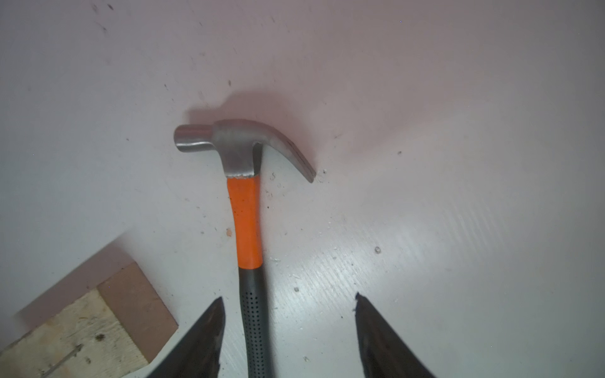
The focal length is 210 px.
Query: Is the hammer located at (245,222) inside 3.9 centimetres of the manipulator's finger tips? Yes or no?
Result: no
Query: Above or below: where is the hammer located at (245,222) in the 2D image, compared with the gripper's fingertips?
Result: above
